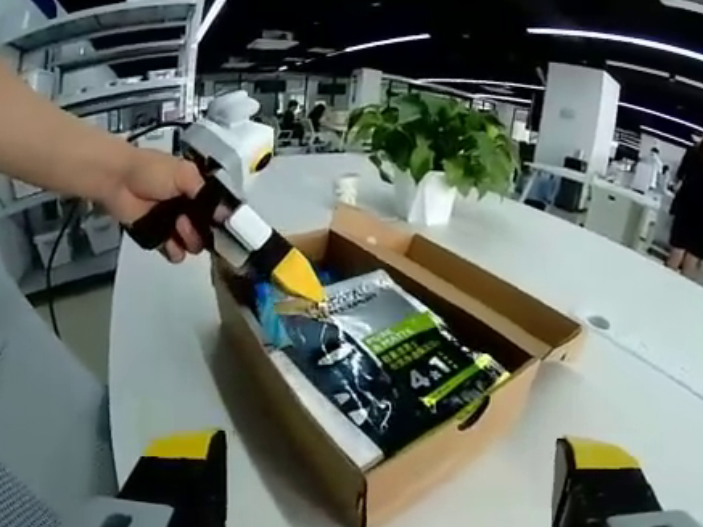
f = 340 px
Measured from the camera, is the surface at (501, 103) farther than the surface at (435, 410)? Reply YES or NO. YES
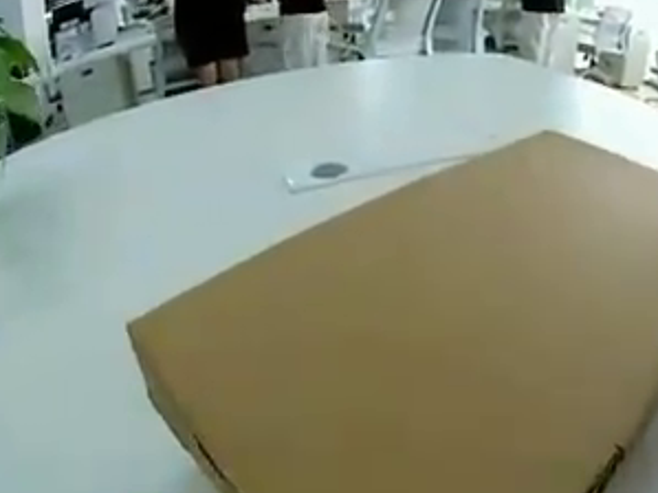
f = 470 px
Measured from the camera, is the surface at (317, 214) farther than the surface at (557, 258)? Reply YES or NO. YES
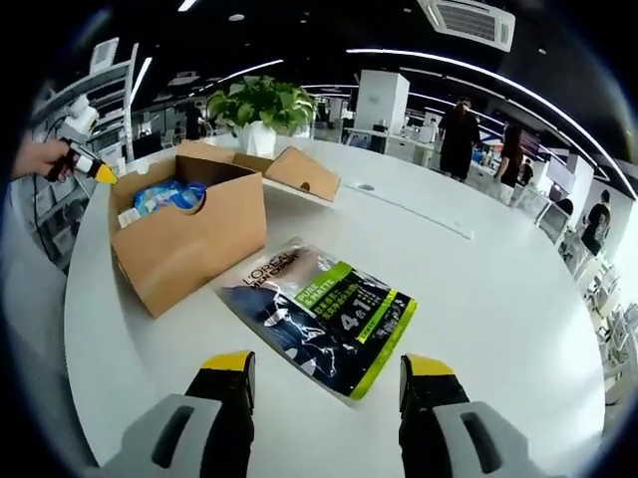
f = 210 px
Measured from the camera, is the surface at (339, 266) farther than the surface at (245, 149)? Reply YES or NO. NO
